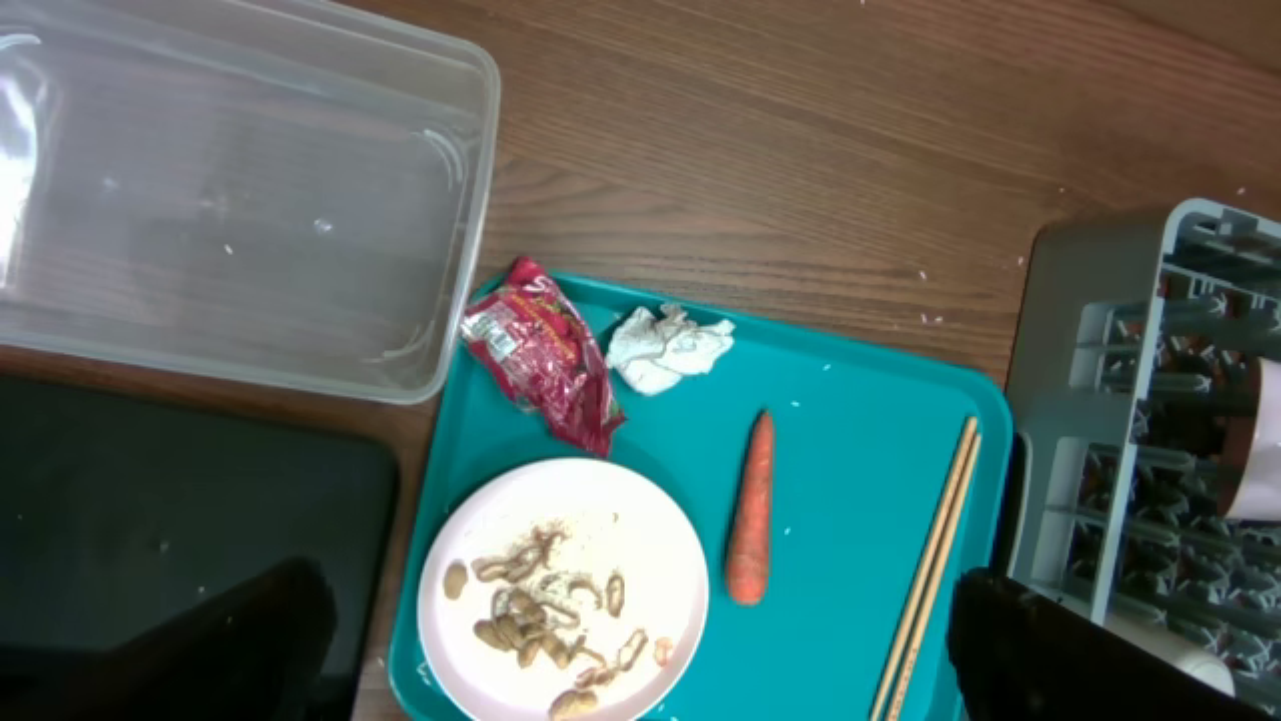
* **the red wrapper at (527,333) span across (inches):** 3
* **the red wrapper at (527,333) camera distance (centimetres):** 41
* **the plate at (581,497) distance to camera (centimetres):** 43
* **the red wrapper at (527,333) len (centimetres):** 12
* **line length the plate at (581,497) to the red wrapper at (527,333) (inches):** 4
